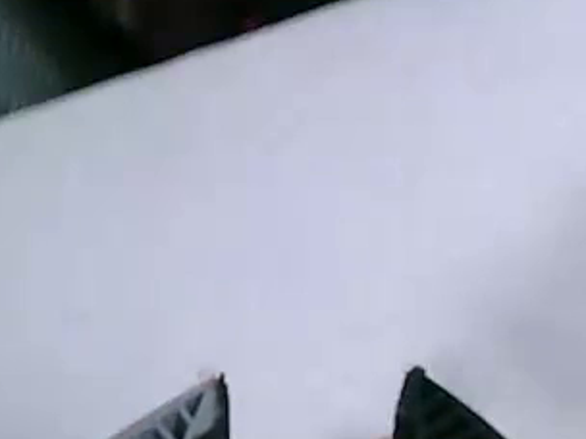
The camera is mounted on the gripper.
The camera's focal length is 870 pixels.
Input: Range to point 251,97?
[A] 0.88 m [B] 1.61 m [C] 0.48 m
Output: [C] 0.48 m
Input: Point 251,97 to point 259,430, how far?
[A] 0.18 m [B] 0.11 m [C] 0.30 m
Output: [A] 0.18 m
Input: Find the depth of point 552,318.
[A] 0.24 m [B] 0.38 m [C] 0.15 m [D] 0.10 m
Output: [B] 0.38 m
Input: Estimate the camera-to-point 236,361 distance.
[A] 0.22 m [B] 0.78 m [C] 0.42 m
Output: [C] 0.42 m
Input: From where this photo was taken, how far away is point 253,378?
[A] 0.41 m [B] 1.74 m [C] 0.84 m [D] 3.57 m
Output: [A] 0.41 m
